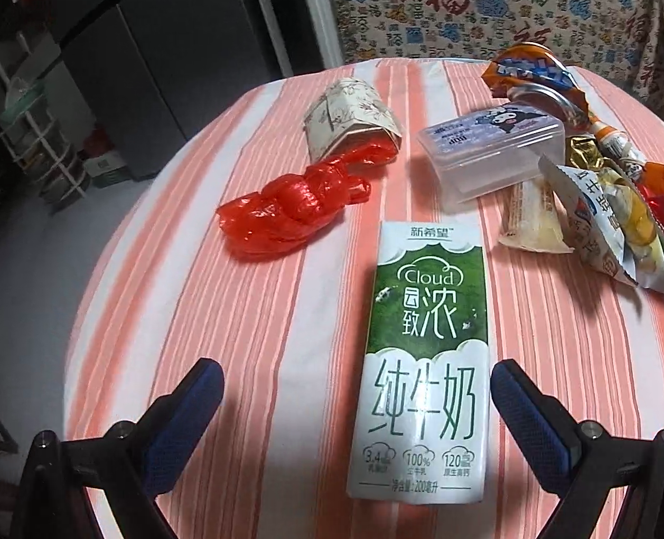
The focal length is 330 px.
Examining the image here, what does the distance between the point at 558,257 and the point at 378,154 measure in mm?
137

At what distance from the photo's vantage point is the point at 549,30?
0.541 m

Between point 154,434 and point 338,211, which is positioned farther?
point 338,211

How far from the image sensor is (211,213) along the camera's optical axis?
0.246 m

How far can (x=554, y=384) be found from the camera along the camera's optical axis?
0.408 feet

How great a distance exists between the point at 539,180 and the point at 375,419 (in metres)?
0.165

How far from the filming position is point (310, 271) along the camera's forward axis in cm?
19.5

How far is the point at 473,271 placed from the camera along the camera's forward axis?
130 millimetres

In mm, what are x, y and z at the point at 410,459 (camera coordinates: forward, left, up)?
(102, -28, -70)

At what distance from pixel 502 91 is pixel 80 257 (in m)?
1.622

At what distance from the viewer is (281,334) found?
176 mm

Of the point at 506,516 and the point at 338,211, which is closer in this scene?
the point at 506,516

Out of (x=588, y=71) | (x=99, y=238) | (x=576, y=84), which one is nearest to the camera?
(x=576, y=84)

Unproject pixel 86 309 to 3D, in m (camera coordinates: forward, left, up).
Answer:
(0.229, 0.223, -0.037)

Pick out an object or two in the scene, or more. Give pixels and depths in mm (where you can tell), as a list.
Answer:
- clear plastic box (494,153)
- dark fridge (161,21): 639 mm
- folded paper packet (348,121): 213 mm
- striped round table (203,311): 197 mm
- red plastic bag (293,208): 192 mm
- patterned cloth (520,0)

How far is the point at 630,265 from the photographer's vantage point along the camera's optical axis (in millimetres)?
116

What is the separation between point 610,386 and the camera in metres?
0.112

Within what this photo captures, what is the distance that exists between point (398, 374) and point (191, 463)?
12.8cm
